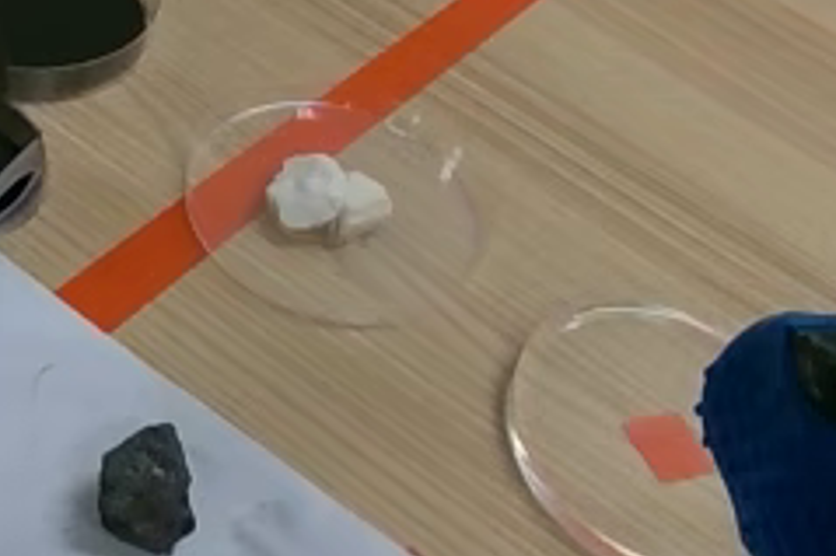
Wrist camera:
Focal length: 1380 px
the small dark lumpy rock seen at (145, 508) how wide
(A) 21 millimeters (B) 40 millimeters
(A) 21 millimeters
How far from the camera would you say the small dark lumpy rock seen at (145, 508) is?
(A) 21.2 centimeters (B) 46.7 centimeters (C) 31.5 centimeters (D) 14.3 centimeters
(C) 31.5 centimeters
